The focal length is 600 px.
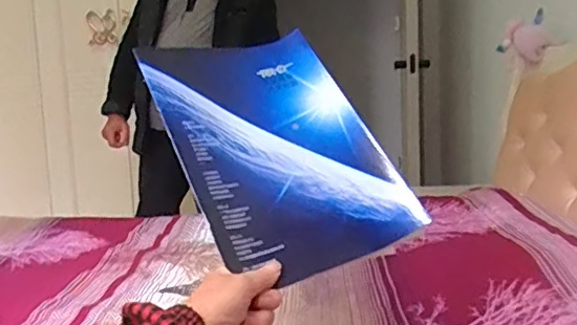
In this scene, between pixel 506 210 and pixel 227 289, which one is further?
pixel 506 210

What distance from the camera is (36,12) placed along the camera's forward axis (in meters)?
2.677

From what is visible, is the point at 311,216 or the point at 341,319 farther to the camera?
the point at 341,319

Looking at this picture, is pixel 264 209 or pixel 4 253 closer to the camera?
pixel 264 209

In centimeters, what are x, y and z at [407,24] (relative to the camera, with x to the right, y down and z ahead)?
(52.2, -60.5, 264.1)

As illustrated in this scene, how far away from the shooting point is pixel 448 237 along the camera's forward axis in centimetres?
132.4

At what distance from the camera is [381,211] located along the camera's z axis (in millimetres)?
598

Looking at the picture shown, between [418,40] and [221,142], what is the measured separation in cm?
214.8

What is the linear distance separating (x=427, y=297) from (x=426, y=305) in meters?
0.027

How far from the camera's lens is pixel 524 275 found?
1.084 meters

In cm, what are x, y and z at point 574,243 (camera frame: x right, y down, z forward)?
(55.1, 15.7, 116.0)

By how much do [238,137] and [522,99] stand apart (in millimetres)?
1340

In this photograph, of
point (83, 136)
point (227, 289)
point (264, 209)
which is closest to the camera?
point (227, 289)

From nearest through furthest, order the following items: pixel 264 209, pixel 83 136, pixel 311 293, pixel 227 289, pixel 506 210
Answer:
1. pixel 227 289
2. pixel 264 209
3. pixel 311 293
4. pixel 506 210
5. pixel 83 136

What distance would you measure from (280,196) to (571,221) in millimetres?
1013

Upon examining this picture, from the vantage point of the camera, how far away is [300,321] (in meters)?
1.014

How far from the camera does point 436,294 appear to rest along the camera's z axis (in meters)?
1.071

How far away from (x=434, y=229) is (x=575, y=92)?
0.500 metres

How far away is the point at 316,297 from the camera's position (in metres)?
1.124

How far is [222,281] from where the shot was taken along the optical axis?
0.482 metres

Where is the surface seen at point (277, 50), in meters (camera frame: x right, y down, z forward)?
(-0.013, -0.130, 0.701)

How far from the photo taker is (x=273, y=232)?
22.20 inches

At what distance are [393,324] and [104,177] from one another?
6.737ft
